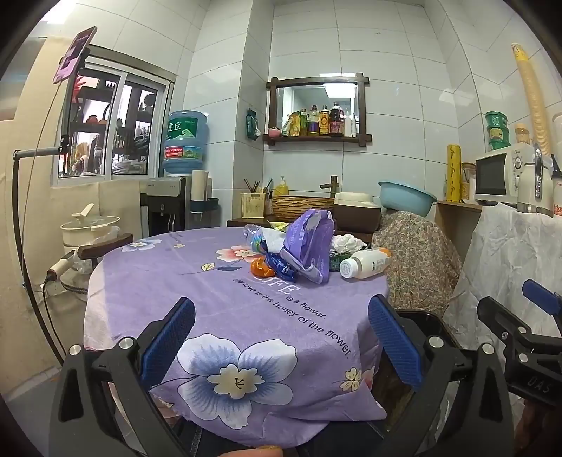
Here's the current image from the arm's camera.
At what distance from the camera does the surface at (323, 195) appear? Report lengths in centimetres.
145
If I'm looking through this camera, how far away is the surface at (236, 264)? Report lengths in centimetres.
51
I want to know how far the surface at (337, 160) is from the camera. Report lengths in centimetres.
137
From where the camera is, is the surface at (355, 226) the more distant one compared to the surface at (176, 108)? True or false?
False.
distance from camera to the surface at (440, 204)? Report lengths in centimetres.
115
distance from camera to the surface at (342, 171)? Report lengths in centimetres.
138
